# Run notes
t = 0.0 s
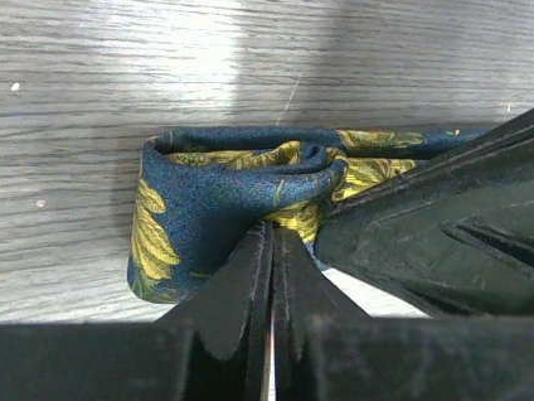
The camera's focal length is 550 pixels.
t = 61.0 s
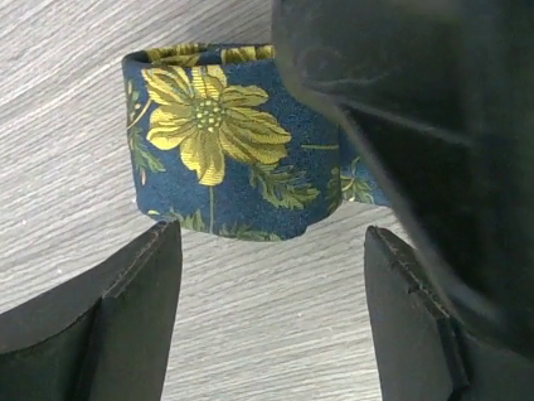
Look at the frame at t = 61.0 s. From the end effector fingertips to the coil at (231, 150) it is 2.6 centimetres.
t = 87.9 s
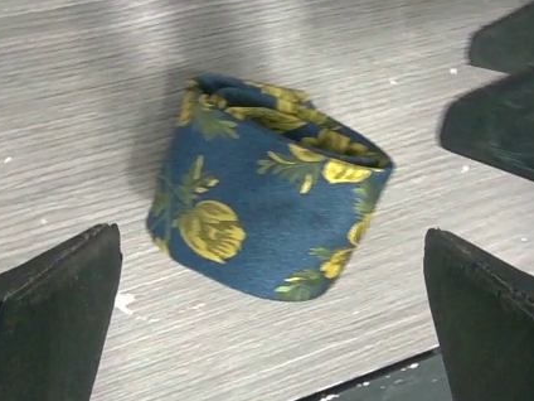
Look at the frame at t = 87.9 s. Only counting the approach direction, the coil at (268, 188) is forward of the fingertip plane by 3.3 centimetres.
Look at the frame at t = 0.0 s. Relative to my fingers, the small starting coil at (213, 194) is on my left.
